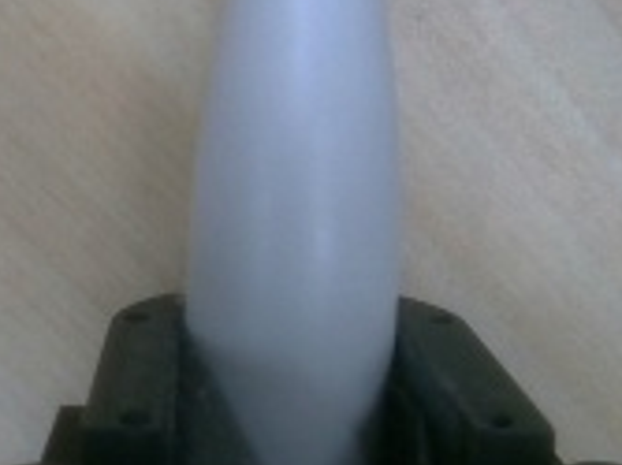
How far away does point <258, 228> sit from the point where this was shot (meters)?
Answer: It's roughly 0.083 meters from the lens.
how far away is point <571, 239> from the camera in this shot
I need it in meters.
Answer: Its depth is about 0.119 meters.
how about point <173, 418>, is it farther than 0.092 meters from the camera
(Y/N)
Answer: N.
